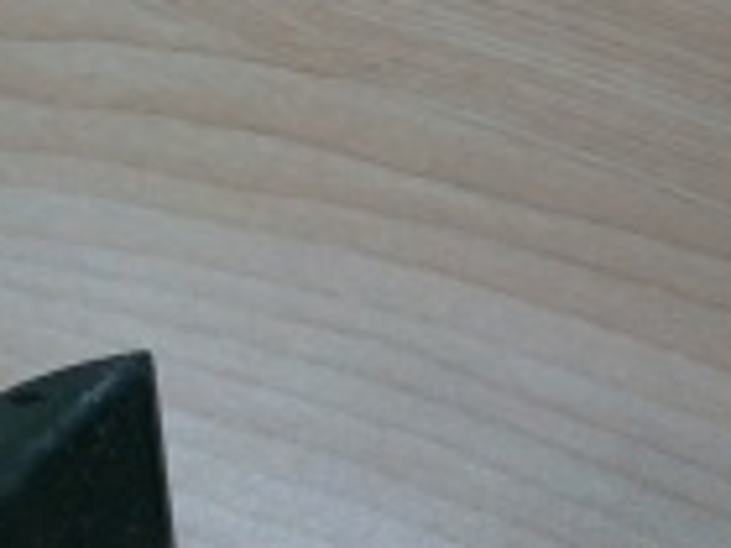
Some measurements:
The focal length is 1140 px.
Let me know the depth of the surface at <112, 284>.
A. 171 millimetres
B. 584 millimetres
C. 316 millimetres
A
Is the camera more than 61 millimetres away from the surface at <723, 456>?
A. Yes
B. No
A
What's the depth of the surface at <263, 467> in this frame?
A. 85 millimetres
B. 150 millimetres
B
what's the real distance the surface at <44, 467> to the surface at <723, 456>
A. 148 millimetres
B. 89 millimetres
B
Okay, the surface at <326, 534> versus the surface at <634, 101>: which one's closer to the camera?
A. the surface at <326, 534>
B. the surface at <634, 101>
A
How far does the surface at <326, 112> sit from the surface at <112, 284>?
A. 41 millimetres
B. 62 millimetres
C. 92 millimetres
A
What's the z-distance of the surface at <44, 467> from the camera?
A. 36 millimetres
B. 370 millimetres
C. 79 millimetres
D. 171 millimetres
C
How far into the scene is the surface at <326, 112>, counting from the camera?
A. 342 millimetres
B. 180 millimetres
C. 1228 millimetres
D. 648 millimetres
B
